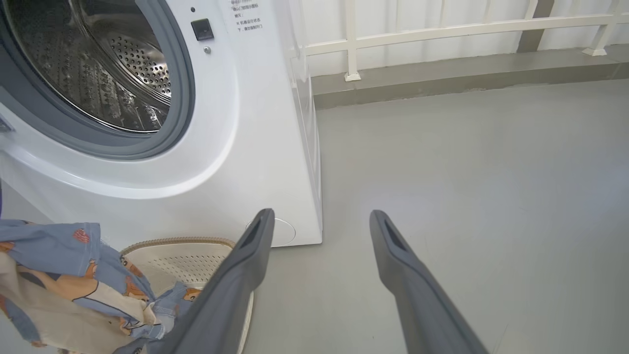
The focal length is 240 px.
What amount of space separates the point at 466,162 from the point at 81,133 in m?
0.887

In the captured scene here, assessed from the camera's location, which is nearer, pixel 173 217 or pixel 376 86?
pixel 173 217

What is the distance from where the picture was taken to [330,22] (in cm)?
95.3

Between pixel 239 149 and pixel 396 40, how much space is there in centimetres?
91.5

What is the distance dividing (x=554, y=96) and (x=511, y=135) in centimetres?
36.8

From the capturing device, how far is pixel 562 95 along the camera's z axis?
2.883 ft

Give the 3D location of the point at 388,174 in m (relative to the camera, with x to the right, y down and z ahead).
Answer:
(0.221, -0.001, 0.704)

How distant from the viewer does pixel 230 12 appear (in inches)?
9.90

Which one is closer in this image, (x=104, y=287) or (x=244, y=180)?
(x=104, y=287)

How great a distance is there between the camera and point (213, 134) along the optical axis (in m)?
0.371

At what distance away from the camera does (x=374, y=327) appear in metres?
0.416

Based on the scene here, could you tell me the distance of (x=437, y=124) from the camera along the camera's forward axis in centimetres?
86.2

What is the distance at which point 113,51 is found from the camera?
55.0 centimetres

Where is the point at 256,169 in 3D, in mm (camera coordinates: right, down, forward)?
(-91, -8, 395)

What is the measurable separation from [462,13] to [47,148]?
129.9 centimetres

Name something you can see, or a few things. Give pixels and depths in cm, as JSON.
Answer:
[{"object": "white railing", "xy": [442, 31], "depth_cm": 94.0}]

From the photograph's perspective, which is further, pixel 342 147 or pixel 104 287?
pixel 342 147

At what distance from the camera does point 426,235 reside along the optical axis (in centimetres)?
53.7
